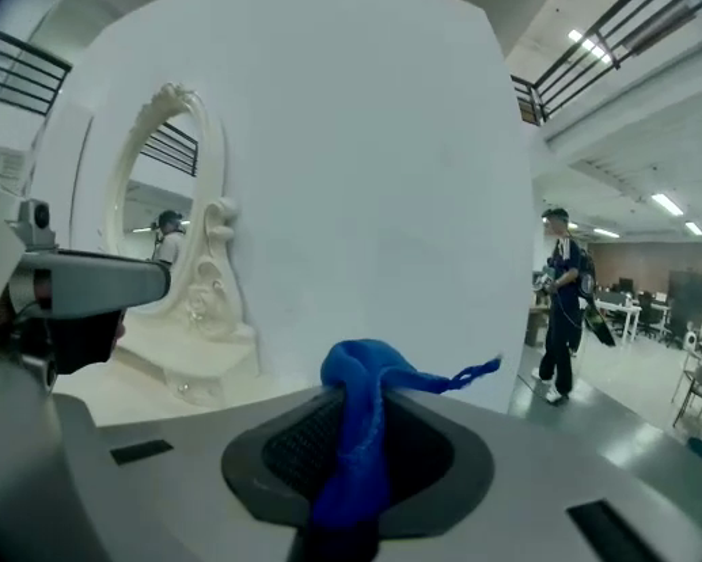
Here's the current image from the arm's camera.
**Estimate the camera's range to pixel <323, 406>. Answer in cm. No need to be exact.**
Maybe 8 cm.

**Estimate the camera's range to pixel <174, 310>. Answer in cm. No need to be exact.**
Maybe 45 cm.

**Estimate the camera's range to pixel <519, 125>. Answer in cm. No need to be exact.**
Maybe 35 cm.

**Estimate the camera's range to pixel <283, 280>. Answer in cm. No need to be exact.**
Maybe 45 cm.

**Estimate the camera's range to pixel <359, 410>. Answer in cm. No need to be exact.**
Maybe 9 cm.

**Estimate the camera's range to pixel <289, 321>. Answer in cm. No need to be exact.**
Maybe 46 cm.

